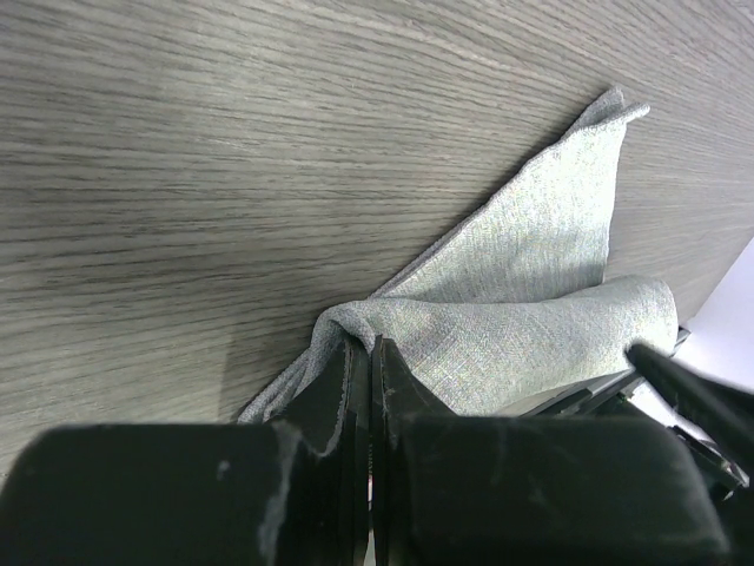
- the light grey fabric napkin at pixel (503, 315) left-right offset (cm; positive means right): 5
